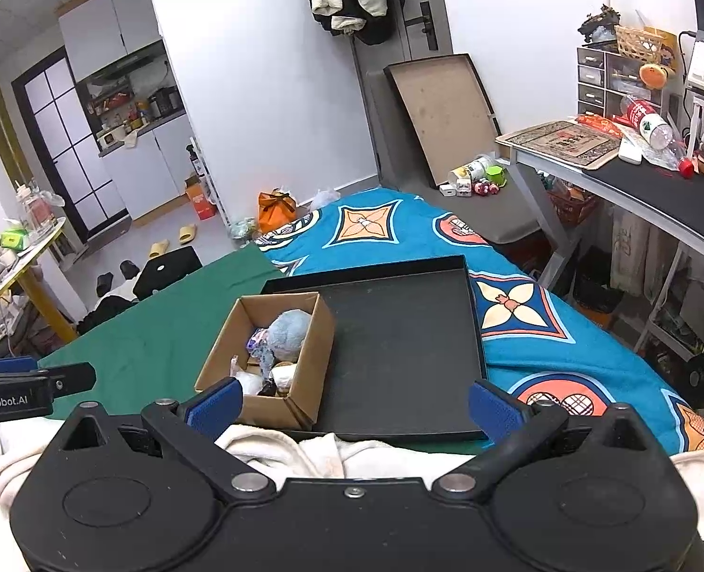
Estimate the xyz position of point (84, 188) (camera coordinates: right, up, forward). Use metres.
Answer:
(-2.557, 0.955, 2.567)

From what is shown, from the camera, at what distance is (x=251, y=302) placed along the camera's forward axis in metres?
0.579

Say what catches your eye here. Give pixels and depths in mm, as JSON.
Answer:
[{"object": "desk", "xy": [628, 173], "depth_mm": 396}, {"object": "box", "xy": [309, 357], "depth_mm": 473}, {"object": "plush", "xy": [289, 331], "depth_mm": 513}]

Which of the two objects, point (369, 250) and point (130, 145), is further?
point (130, 145)

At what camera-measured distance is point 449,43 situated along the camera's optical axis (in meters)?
1.027

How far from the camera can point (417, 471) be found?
364 millimetres

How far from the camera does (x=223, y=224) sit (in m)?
2.131

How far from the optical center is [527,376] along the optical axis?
0.458 m

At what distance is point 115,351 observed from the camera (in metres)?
0.724

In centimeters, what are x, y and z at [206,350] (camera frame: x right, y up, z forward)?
(-29.4, -12.8, 66.3)

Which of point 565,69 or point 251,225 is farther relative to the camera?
point 251,225

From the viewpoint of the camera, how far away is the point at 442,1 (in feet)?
2.998

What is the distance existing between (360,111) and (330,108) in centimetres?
18.8

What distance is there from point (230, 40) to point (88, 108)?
2.019 meters

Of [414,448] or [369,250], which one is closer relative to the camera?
[414,448]

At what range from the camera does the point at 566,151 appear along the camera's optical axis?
48.1 centimetres

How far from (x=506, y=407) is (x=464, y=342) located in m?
0.456

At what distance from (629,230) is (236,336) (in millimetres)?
854
